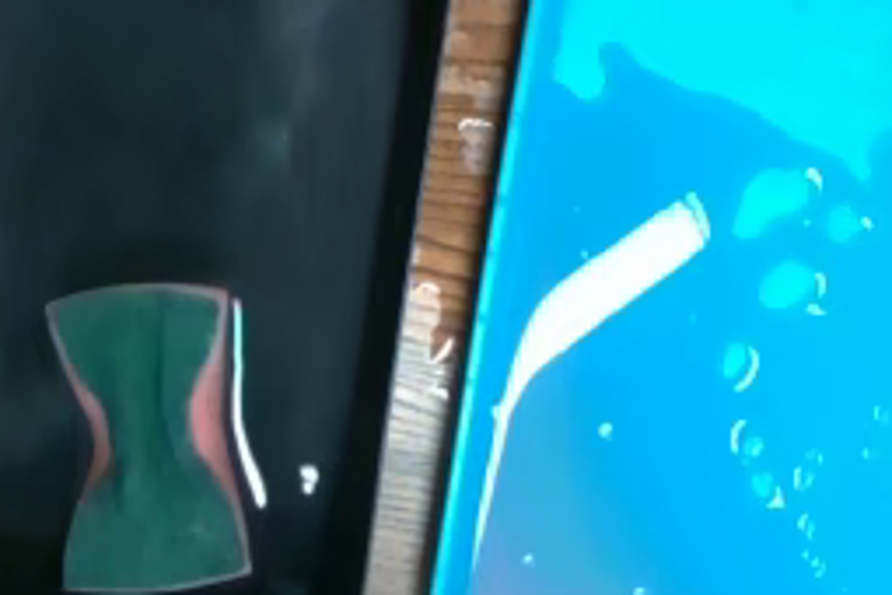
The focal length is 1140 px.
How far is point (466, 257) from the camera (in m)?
0.379
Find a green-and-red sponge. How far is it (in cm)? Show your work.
Location: (152, 435)
Opposite edges: (139, 283), (157, 594)
Span in the image = sqrt((157 - 139)^2 + (594 - 283)^2) = 312 px
Actual span ≈ 9.1 cm
Distance from the camera = focal length * actual span / span in the image = 1140 * 9.1 / 312 = 33.2 cm
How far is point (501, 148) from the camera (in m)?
0.371
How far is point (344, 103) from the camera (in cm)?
37.5
